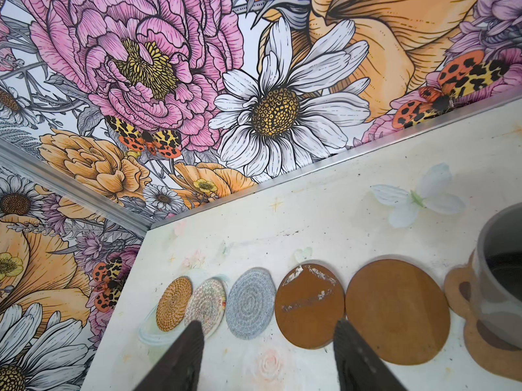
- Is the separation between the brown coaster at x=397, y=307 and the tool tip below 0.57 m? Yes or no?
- yes
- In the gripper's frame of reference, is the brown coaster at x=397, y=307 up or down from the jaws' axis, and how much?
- down: 0.129 m
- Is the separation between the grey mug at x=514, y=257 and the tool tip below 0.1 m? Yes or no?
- no
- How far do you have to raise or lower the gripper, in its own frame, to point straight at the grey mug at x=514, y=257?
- down: 0.047 m
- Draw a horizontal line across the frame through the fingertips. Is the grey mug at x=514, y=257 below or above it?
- above
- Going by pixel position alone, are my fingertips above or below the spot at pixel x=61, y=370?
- above
